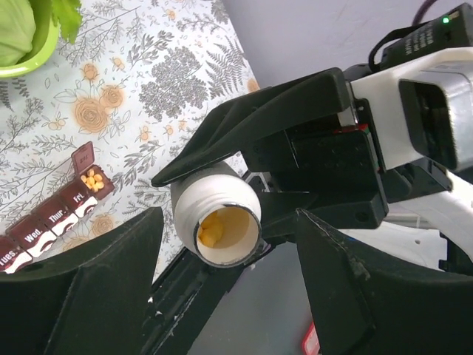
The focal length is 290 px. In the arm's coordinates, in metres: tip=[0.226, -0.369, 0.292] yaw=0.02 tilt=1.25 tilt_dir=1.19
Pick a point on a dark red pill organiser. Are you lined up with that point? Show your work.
Dark red pill organiser: pixel (32, 236)
Going straight down, the gripper lands at: (223, 215)
Gap right in the picture ~ -0.018 m
Gap up in the picture ~ -0.014 m
Picture right, in the arm's axes = (cos(yaw), sin(yaw)) = (cos(0.02), sin(0.02)) = (1.000, 0.020)
Picture up, in the arm's axes = (-sin(yaw), cos(yaw)) = (-0.020, 1.000)
Move = gap right * picture right + gap up * picture up = -0.018 * (1.000, 0.020) + (-0.014) * (-0.020, 1.000) = (-0.018, -0.014) m
Goal = tip + move = (0.226, -0.369) + (-0.018, -0.014) = (0.208, -0.383) m
Length of the move = sqrt((-0.018)**2 + (-0.014)**2) = 0.023 m
Lined up (within 0.02 m)? 0.023 >= 0.02, so no
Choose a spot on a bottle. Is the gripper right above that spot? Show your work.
Bottle: pixel (216, 188)
Going straight down, the gripper lands at: (223, 215)
Gap right in the picture ~ -0.005 m
Gap up in the picture ~ 0.013 m
Picture right, in the arm's axes = (cos(yaw), sin(yaw)) = (cos(0.02), sin(0.02)) = (1.000, 0.020)
Picture up, in the arm's axes = (-sin(yaw), cos(yaw)) = (-0.020, 1.000)
Move = gap right * picture right + gap up * picture up = -0.005 * (1.000, 0.020) + 0.013 * (-0.020, 1.000) = (-0.005, 0.013) m
Goal = tip + move = (0.226, -0.369) + (-0.005, 0.013) = (0.221, -0.356) m
Length of the move = sqrt((-0.005)**2 + 0.013**2) = 0.014 m
Lined up (within 0.02 m)? 0.014 < 0.02, so yes
